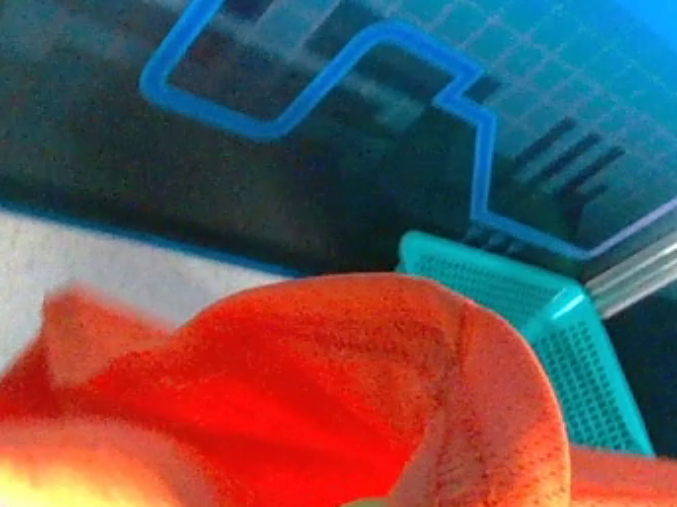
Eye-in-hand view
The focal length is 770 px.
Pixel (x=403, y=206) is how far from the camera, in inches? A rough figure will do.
It's roughly 30in from the lens.
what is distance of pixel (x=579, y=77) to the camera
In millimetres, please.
Its depth is about 646mm.
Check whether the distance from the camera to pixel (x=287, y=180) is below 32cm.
No.
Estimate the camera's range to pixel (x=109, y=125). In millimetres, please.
That's 590mm.
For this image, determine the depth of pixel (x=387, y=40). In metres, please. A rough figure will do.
Looks like 0.57m.
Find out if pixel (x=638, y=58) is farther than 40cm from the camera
Yes.
